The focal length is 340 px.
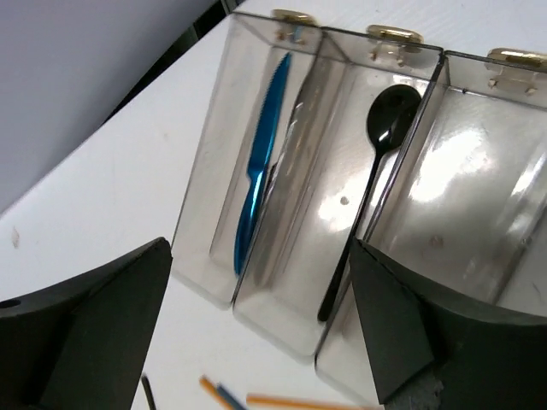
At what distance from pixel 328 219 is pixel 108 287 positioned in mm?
224

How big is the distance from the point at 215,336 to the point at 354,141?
250mm

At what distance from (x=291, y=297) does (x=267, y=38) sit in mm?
238

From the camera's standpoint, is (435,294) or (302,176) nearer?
(435,294)

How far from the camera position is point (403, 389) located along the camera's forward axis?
8.9 cm

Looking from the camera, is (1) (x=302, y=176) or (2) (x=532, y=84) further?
(1) (x=302, y=176)

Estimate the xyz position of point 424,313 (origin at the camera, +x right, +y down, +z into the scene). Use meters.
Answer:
(0.035, 0.024, 0.078)

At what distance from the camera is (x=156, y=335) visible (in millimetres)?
408

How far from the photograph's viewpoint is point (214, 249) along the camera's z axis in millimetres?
360

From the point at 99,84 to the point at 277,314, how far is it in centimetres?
32.9

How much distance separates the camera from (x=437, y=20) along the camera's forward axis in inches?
9.82

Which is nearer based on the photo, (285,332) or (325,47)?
(325,47)

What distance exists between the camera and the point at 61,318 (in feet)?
0.240

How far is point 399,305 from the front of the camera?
0.305 ft

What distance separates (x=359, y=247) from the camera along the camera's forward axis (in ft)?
0.450

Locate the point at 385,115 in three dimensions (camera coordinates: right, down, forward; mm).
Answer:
(87, -74, 260)

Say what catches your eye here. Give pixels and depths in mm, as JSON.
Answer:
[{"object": "bins", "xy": [461, 189], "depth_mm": 246}]

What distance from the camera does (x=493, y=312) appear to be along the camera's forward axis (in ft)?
0.240
